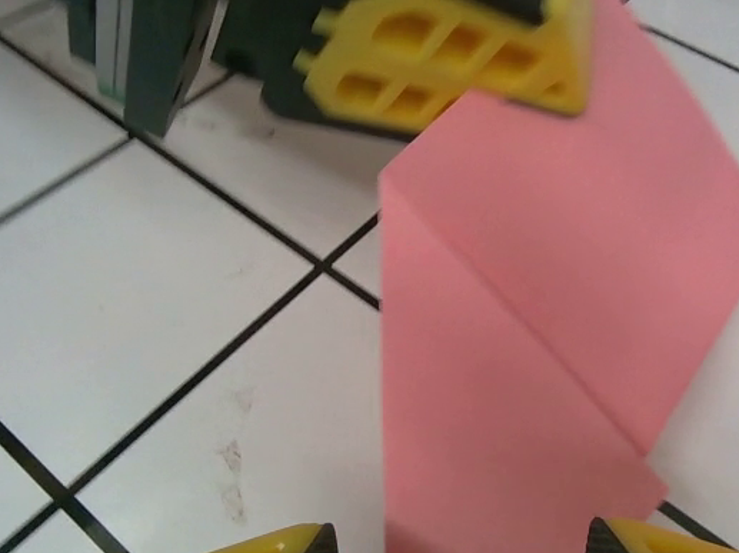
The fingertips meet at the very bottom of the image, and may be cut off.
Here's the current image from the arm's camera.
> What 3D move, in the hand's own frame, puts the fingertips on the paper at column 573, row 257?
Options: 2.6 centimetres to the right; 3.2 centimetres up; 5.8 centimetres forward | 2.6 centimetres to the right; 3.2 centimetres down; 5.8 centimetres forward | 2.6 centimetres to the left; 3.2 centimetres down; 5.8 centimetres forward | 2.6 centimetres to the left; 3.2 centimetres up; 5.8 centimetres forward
2.6 centimetres to the right; 3.2 centimetres up; 5.8 centimetres forward
